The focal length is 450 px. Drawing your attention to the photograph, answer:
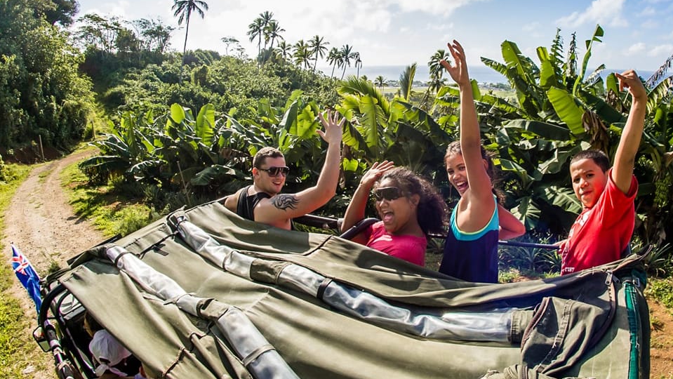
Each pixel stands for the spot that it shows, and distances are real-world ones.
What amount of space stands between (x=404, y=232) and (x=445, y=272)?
379mm

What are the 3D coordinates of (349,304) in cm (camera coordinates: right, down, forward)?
(6, 53, 210)

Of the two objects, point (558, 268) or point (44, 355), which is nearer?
point (44, 355)

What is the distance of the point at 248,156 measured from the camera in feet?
32.2

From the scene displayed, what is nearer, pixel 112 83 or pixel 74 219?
pixel 74 219

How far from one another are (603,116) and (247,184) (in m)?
6.66

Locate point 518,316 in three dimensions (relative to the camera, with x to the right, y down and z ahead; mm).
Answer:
(728, 505, 1809)

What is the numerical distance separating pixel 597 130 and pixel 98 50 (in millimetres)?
52080

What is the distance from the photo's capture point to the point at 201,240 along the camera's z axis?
3029 mm

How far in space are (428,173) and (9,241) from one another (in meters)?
8.35

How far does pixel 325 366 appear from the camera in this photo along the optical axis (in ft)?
6.01

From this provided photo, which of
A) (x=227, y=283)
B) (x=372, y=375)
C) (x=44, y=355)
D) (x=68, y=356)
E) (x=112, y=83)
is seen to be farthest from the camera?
(x=112, y=83)

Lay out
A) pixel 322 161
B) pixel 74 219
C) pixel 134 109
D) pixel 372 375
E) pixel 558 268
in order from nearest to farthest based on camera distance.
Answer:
pixel 372 375 < pixel 558 268 < pixel 322 161 < pixel 74 219 < pixel 134 109

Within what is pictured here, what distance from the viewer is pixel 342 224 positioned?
329 cm

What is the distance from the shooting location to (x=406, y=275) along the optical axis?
2155 mm

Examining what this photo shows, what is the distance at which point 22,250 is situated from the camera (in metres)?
8.35

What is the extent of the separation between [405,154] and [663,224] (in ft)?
12.2

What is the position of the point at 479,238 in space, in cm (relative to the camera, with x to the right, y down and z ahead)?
(73, 25, 231)

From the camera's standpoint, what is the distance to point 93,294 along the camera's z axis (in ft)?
8.71

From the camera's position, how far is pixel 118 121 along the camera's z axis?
29546mm

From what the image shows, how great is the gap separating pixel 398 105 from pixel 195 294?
542 centimetres

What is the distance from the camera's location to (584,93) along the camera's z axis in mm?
6146

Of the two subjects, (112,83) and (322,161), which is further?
(112,83)
